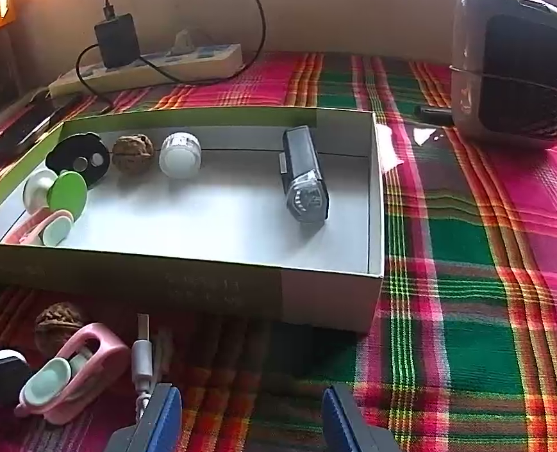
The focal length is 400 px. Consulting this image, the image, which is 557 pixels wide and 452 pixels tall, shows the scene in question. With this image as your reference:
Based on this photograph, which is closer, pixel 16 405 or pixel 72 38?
pixel 16 405

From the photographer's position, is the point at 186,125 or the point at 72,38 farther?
the point at 72,38

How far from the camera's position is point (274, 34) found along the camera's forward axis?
50.7cm

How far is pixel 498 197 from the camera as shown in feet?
0.782

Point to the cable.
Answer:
(144,359)

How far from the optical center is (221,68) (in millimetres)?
427

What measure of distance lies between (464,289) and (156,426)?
154 mm

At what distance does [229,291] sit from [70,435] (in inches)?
3.55

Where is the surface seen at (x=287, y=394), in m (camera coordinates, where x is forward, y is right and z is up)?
(0.141, 0.004, -0.064)

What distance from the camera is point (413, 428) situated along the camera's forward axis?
127 millimetres

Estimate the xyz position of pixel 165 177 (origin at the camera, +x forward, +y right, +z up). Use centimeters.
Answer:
(26.3, -7.7, 3.5)

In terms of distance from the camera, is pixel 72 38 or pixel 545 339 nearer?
pixel 545 339

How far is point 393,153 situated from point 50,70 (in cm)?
58.7

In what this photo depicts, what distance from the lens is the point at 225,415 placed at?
13.4 centimetres

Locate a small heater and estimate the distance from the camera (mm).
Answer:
[514,71], 249 mm

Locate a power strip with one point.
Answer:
[155, 64]

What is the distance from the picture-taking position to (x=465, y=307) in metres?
0.169

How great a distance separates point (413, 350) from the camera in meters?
0.154

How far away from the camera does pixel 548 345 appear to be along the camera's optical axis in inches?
5.91

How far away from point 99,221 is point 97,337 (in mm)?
110
